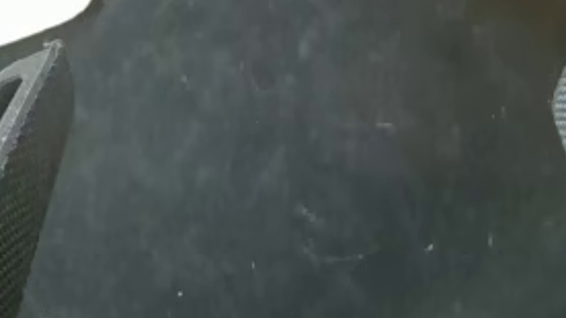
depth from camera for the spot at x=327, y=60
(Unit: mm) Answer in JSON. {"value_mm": 294}
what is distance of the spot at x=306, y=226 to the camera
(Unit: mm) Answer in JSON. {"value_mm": 283}
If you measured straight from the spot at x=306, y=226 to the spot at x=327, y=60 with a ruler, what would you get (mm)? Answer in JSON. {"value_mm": 73}
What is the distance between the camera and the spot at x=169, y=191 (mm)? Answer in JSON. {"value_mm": 310}
